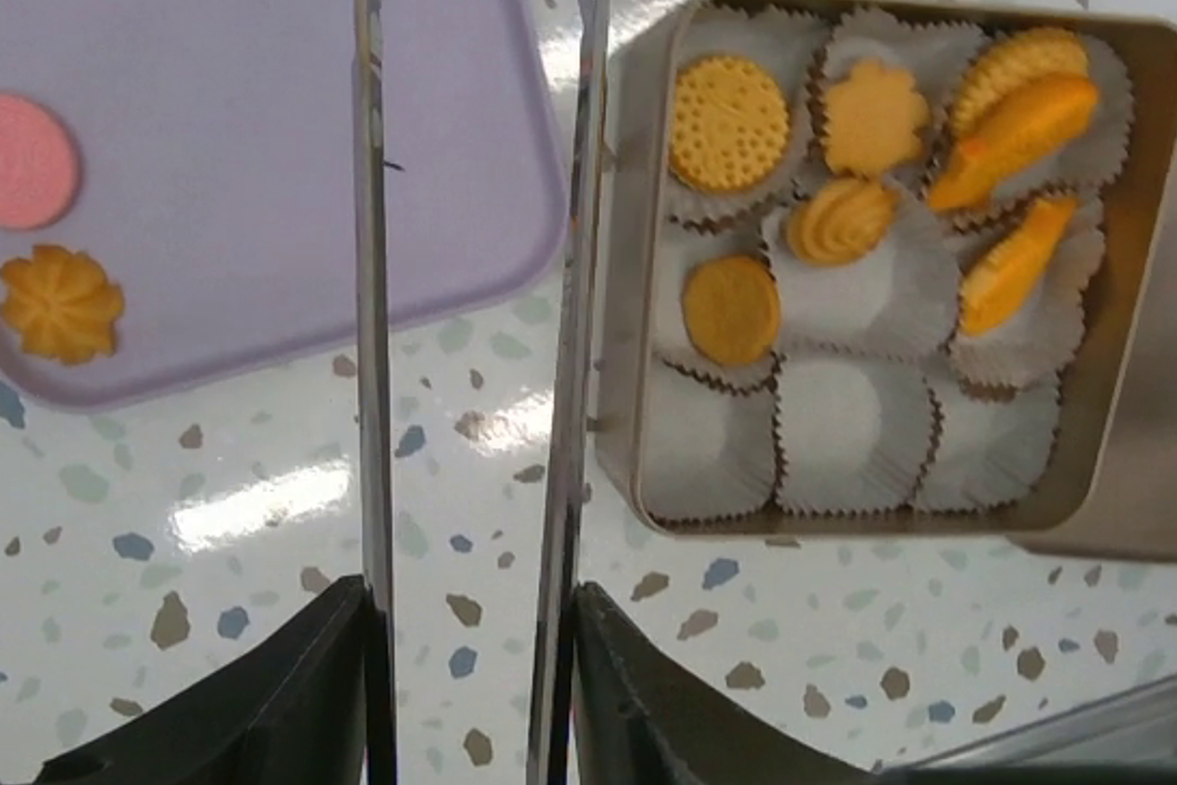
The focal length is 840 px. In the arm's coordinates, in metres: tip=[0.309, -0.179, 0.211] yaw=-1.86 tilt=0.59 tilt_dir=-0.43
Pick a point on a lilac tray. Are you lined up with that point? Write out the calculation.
Lilac tray: at (188, 54)
Where the gripper would land: (440, 390)
Offset right in the image ≈ -0.086 m
Offset up in the image ≈ 0.120 m
Image right, in the arm's axes = (cos(yaw), sin(yaw)) = (cos(-1.86), sin(-1.86)) = (-0.285, -0.958)
Image up, in the arm's axes = (-sin(yaw), cos(yaw)) = (0.958, -0.285)
Move = offset right * image right + offset up * image up = -0.086 * (-0.285, -0.958) + 0.120 * (0.958, -0.285) = (0.139, 0.048) m
New position = tip + move = (0.309, -0.179) + (0.139, 0.048) = (0.448, -0.131) m
Length of the move = sqrt(0.139^2 + 0.048^2) = 0.147 m
Lined up (within 0.02 m)? 0.147 >= 0.02, so no
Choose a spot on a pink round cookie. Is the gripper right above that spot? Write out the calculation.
Pink round cookie: at (7, 156)
Where the gripper would land: (440, 390)
Offset right in the image ≈ -0.148 m
Offset up in the image ≈ 0.085 m
Image right, in the arm's axes = (cos(yaw), sin(yaw)) = (cos(-1.86), sin(-1.86)) = (-0.285, -0.958)
Image up, in the arm's axes = (-sin(yaw), cos(yaw)) = (0.958, -0.285)
Move = offset right * image right + offset up * image up = -0.148 * (-0.285, -0.958) + 0.085 * (0.958, -0.285) = (0.124, 0.118) m
New position = tip + move = (0.309, -0.179) + (0.124, 0.118) = (0.433, -0.061) m
Length of the move = sqrt(0.124^2 + 0.118^2) = 0.171 m
Lined up (within 0.02 m)? 0.171 >= 0.02, so no
